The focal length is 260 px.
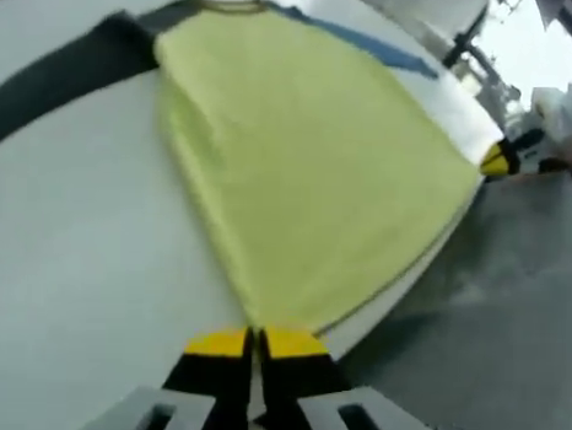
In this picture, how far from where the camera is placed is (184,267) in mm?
130

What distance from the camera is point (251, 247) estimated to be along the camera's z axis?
0.481 ft

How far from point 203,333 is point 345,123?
211 millimetres

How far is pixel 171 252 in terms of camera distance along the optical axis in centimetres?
13.1

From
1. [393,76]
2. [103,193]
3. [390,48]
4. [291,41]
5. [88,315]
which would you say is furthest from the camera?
[390,48]

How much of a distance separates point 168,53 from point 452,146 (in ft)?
1.25

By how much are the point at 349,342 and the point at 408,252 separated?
3.50 inches

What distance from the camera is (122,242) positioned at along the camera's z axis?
0.400 feet

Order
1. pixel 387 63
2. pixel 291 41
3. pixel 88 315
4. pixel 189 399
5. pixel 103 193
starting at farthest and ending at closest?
pixel 387 63, pixel 291 41, pixel 103 193, pixel 88 315, pixel 189 399

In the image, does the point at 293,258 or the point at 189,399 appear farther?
the point at 293,258

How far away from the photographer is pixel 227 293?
0.434 feet

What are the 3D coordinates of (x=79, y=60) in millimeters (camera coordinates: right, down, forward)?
(-201, -159, 166)

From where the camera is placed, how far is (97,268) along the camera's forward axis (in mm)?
110

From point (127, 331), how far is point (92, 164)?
0.11 meters

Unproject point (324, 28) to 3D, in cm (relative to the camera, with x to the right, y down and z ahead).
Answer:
(7.7, -31.5, 36.2)

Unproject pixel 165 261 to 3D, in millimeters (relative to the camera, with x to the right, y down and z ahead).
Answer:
(-64, 25, 127)

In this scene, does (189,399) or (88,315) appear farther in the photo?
(88,315)

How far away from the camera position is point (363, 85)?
293 mm

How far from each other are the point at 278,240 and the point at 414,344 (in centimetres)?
12.9

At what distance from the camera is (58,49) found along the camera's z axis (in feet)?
0.54

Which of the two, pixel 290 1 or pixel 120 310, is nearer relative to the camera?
pixel 120 310

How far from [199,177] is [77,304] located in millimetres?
105

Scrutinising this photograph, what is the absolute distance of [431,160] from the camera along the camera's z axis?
273mm
